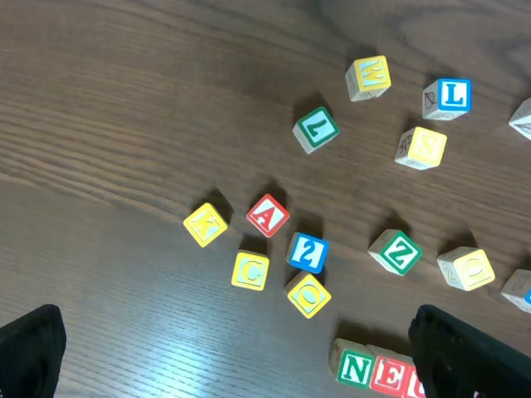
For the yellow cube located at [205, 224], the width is 31 mm.
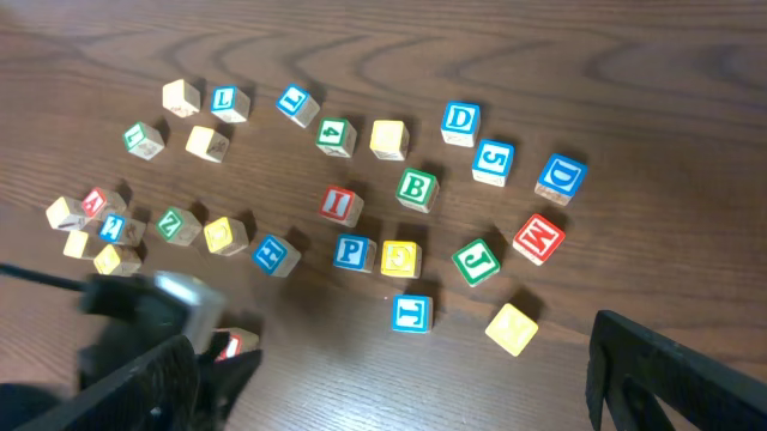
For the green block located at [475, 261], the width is 30 mm.
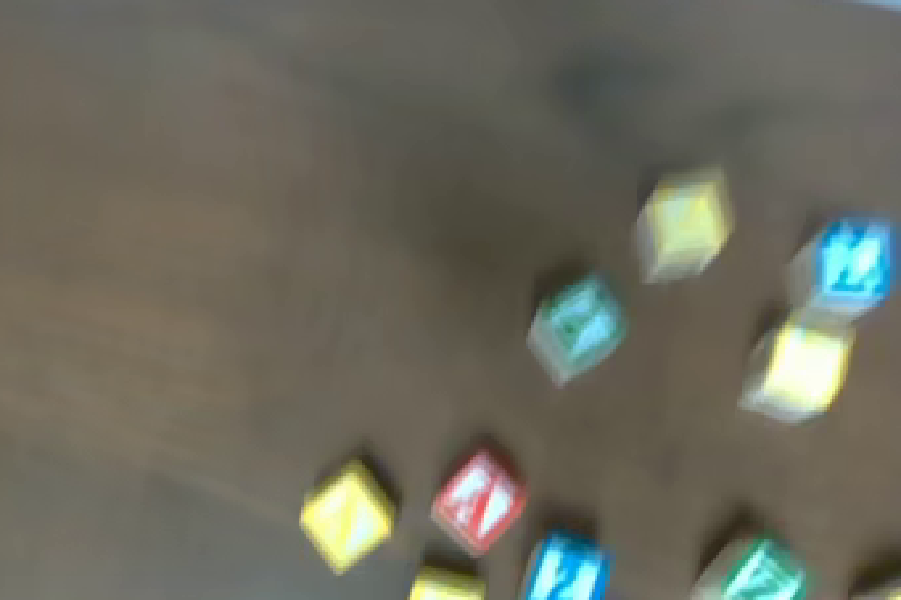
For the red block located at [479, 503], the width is 35 mm.
